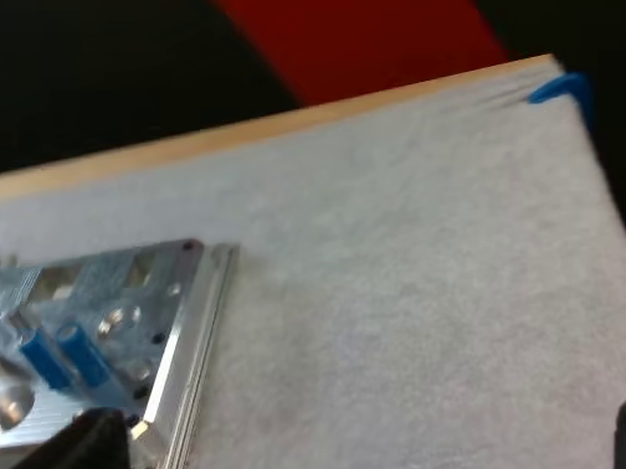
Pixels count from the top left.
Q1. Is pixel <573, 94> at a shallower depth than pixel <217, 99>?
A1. yes

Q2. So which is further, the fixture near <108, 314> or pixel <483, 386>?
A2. the fixture near <108, 314>

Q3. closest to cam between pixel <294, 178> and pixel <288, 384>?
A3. pixel <288, 384>

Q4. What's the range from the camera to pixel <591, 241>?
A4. 55.6 centimetres

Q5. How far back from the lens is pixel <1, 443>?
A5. 50.1 centimetres

